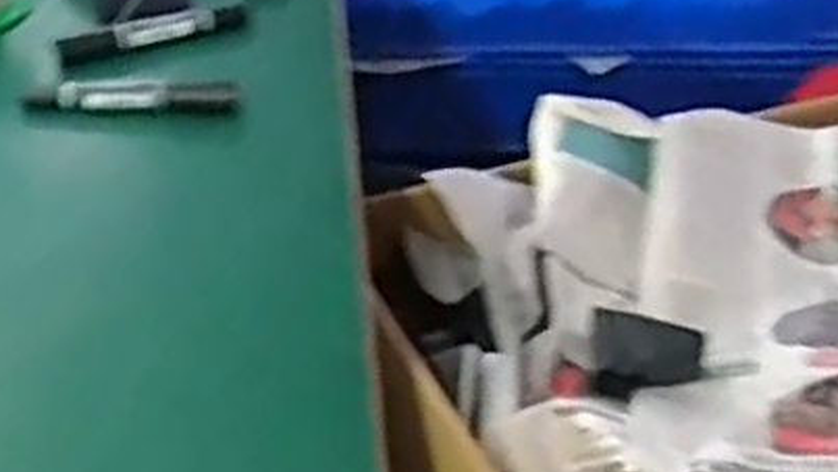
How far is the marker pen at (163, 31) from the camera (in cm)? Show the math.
Edge pixels: (58, 54), (247, 10)
Physical span across the line of sight ≈ 13.8 cm
Apparent span = sqrt((247 - 58)^2 + (54 - 10)^2) = 194 px
Focal length ≈ 1210 px
Depth = focal length * physical span / apparent span = 1210 * 13.8 / 194 = 86.1 cm
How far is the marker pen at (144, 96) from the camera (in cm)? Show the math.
Edge pixels: (21, 98), (241, 97)
Physical span across the line of sight ≈ 14.5 cm
Apparent span = sqrt((241 - 21)^2 + (98 - 97)^2) = 220 px
Depth = focal length * physical span / apparent span = 1210 * 14.5 / 220 = 79.8 cm
